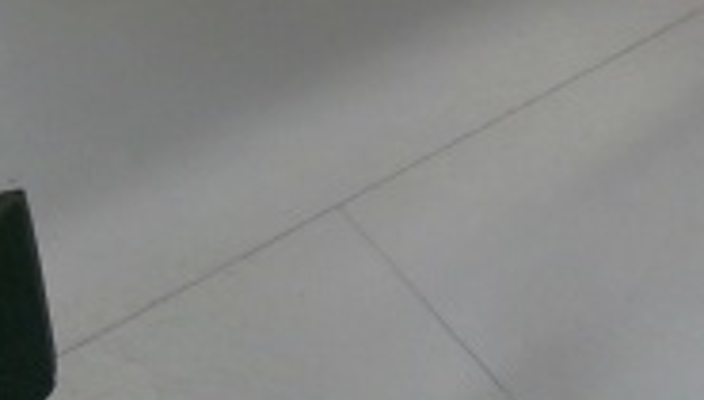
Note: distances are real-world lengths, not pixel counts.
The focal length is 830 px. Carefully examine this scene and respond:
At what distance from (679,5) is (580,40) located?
1.35 inches

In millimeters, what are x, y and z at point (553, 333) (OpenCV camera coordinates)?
(40, 27, 161)

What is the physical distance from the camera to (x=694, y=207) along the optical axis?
0.185 m

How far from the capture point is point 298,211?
179 millimetres

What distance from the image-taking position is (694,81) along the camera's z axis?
0.211 meters

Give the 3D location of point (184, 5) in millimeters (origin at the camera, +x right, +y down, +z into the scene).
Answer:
(-43, -49, 221)

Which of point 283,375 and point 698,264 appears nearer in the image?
point 283,375

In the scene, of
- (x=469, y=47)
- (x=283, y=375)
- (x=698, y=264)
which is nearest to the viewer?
(x=283, y=375)

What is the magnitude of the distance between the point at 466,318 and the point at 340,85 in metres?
0.070

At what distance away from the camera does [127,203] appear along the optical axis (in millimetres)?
178

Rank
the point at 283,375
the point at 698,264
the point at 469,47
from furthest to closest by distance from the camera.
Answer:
the point at 469,47, the point at 698,264, the point at 283,375

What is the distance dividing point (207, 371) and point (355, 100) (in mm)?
79

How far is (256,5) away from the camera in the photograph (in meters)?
0.223

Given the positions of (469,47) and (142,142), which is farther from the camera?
(469,47)

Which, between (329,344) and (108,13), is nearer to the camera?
(329,344)

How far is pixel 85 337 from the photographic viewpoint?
0.514 feet

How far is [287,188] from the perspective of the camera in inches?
7.20

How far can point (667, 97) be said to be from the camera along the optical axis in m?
0.207

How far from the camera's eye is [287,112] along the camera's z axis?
0.651 feet

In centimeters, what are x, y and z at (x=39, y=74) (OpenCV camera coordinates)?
(-7.4, -2.9, 20.3)

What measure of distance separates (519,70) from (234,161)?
0.076 m

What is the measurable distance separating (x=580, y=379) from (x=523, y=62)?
3.55 inches

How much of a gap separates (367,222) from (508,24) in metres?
0.078
